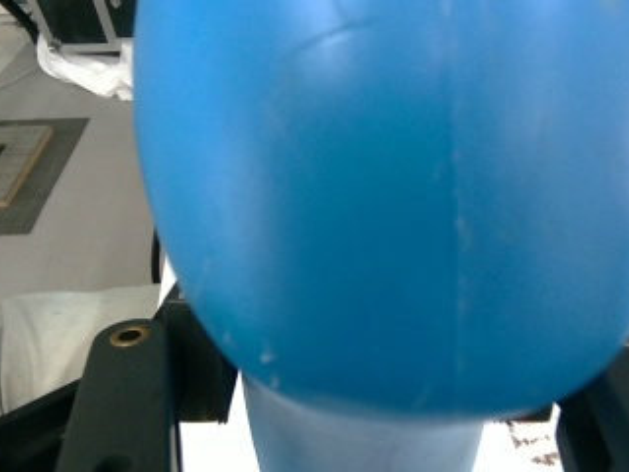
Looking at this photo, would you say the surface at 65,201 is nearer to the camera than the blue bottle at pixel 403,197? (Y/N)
N.
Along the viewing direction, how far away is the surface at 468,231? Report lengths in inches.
1.9 inches.
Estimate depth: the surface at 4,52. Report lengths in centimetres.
204.3 centimetres.
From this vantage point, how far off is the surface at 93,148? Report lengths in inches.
60.1 inches.
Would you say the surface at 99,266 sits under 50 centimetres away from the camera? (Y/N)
N.
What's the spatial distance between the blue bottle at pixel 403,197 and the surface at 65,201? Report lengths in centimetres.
152.8 centimetres.
